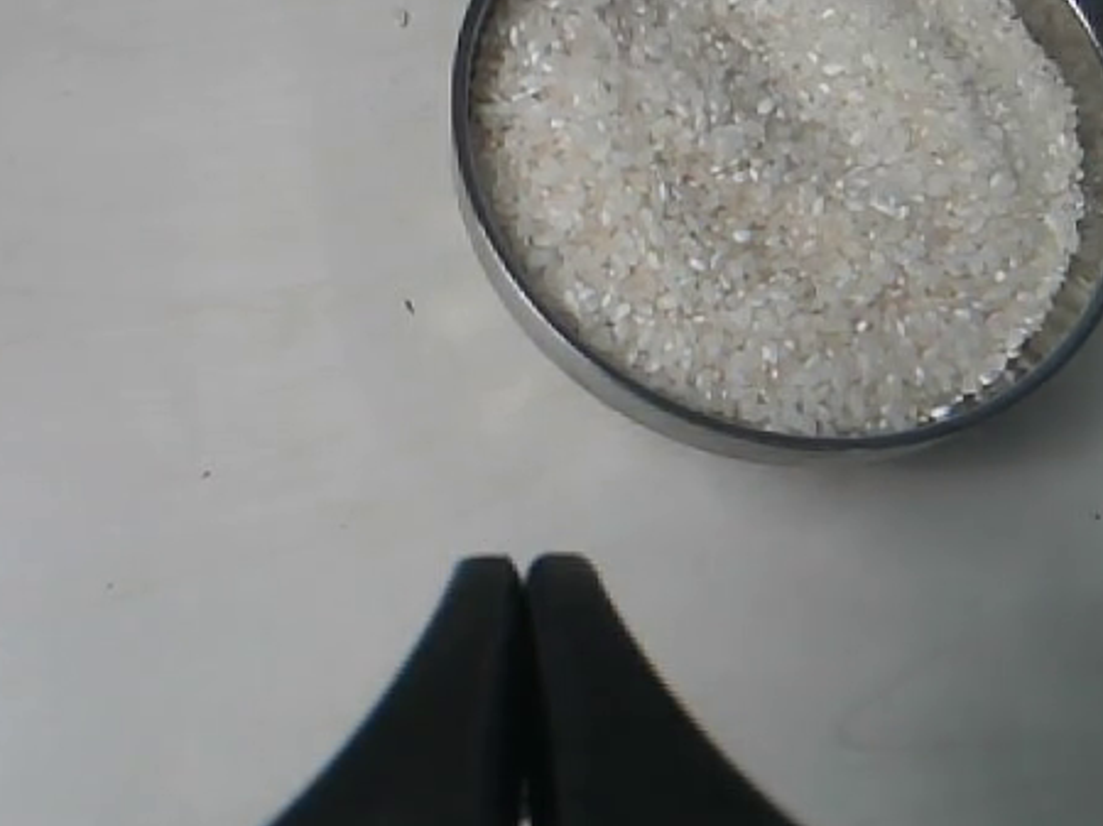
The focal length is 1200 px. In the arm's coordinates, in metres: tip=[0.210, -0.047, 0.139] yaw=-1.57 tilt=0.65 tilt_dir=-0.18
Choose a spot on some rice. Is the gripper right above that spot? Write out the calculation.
Rice: at (775, 138)
Spot straight below the gripper: (419, 665)
Offset right in the image ≈ 0.067 m
Offset up in the image ≈ 0.103 m
Image right, in the arm's axes = (cos(yaw), sin(yaw)) = (cos(-1.57), sin(-1.57)) = (0.001, -1.000)
Image up, in the arm's axes = (-sin(yaw), cos(yaw)) = (1.000, 0.001)
Move = offset right × image right + offset up × image up = 0.067 × (0.001, -1.000) + 0.103 × (1.000, 0.001) = (0.103, -0.067) m
New position = tip + move = (0.210, -0.047) + (0.103, -0.067) = (0.313, -0.114) m
Distance to move = √(0.103² + (-0.067)²) = 0.123 m
Lined up (within 0.02 m)? 0.123 ≥ 0.02, so no
